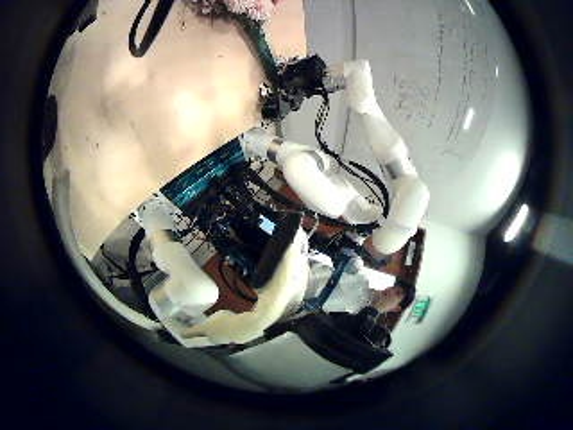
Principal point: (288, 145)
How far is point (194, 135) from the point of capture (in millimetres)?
314

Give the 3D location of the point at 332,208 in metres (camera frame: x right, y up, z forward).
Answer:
(0.101, -0.147, 0.288)

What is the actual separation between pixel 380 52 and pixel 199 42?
103.6 cm

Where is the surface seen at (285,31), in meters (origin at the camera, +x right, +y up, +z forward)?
(-0.011, 0.467, 0.450)

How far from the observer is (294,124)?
151.6 centimetres

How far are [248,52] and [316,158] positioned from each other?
38.2 centimetres

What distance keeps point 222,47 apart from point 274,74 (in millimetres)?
200

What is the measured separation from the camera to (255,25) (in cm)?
29.0

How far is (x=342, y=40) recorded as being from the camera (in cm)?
80.0

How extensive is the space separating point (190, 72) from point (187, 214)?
47.4 centimetres

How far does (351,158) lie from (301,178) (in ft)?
3.74

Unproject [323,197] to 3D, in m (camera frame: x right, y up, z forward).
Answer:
(0.079, -0.119, 0.290)

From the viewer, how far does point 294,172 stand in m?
0.32

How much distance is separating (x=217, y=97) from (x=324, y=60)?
38.16 inches

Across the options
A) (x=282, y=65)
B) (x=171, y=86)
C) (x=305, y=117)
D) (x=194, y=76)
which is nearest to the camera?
(x=171, y=86)

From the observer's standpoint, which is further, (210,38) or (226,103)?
(226,103)

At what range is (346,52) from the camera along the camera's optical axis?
838mm

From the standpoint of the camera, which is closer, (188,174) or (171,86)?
(171,86)

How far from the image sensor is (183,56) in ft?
0.74

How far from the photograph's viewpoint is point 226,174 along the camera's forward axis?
0.50 metres

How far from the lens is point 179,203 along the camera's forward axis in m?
0.35

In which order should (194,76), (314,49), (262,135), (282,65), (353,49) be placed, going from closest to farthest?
(194,76)
(282,65)
(262,135)
(353,49)
(314,49)

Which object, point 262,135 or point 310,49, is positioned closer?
point 262,135
